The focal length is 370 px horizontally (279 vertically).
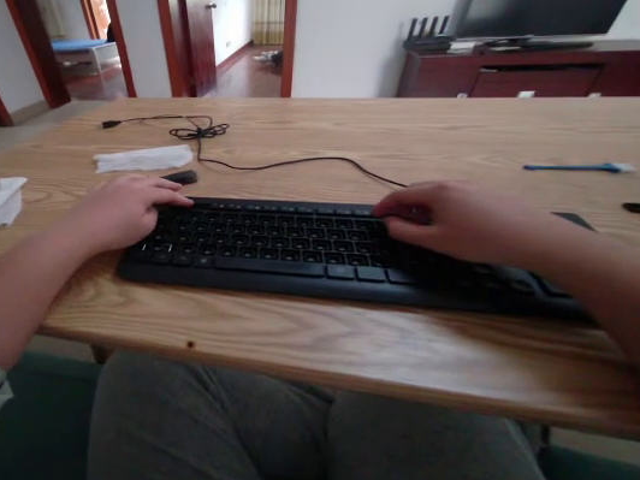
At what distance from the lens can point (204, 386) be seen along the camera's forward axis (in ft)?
1.659

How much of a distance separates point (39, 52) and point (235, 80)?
9.563ft

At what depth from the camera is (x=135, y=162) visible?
486 mm

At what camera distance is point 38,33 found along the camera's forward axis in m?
1.972

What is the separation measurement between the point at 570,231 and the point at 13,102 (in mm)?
3338

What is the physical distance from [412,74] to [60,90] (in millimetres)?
2680

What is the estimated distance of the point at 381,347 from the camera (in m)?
0.314

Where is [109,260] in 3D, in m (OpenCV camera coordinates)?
(-0.192, 0.031, 0.322)

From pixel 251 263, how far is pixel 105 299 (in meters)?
0.133

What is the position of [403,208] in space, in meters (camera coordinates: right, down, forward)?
(0.073, -0.041, 0.384)

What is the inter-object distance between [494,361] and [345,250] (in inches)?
5.29

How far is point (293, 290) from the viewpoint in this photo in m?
0.332

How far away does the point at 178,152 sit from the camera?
1.695 ft

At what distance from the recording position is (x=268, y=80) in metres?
4.102

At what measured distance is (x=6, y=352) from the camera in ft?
0.775

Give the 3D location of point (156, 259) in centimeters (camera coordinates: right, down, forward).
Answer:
(-14.7, 2.8, 33.1)

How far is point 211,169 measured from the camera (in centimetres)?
49.2
